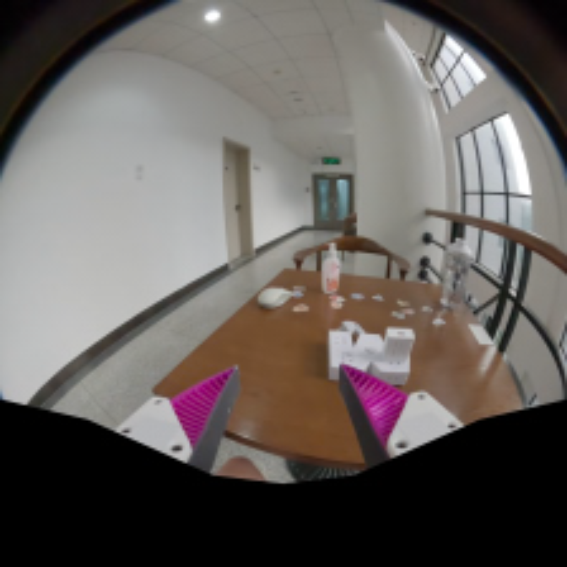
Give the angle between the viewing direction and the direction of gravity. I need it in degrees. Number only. 69
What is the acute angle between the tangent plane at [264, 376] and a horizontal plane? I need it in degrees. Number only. 0
